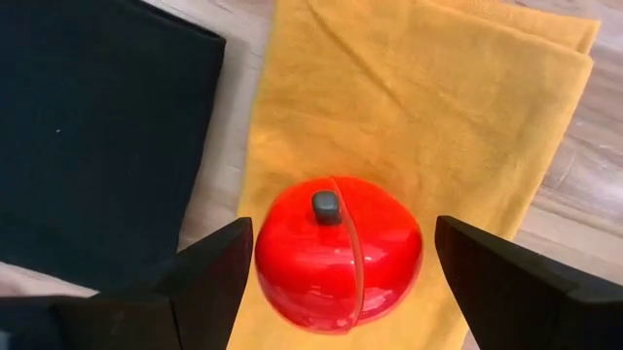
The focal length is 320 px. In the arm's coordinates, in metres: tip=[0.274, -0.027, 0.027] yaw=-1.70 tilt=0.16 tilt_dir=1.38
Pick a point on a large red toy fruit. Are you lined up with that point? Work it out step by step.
Large red toy fruit: at (338, 246)
Where the gripper would land: (347, 229)
Offset right in the picture ≈ -0.002 m
Offset up in the picture ≈ 0.002 m
Picture right, in the arm's axes = (cos(yaw), sin(yaw)) = (cos(-1.70), sin(-1.70)) = (-0.129, -0.992)
Picture up, in the arm's axes = (-sin(yaw), cos(yaw)) = (0.992, -0.129)
Move = offset right · picture right + offset up · picture up = -0.002 · (-0.129, -0.992) + 0.002 · (0.992, -0.129) = (0.002, 0.002) m
New position = tip + move = (0.274, -0.027) + (0.002, 0.002) = (0.276, -0.025) m
Length of the move = √(0.002² + 0.002²) = 0.003 m
Lined up (within 0.02 m)? 0.003 < 0.02, so yes
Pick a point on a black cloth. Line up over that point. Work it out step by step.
Black cloth: at (111, 66)
Where the gripper would land: (347, 229)
Offset right in the picture ≈ -0.095 m
Offset up in the picture ≈ 0.053 m
Picture right, in the arm's axes = (cos(yaw), sin(yaw)) = (cos(-1.70), sin(-1.70)) = (-0.129, -0.992)
Picture up, in the arm's axes = (-sin(yaw), cos(yaw)) = (0.992, -0.129)
Move = offset right · picture right + offset up · picture up = -0.095 · (-0.129, -0.992) + 0.053 · (0.992, -0.129) = (0.065, 0.087) m
New position = tip + move = (0.274, -0.027) + (0.065, 0.087) = (0.339, 0.060) m
Length of the move = √(0.065² + 0.087²) = 0.109 m
Already lined up (within 0.02 m)? 0.109 ≥ 0.02, so no
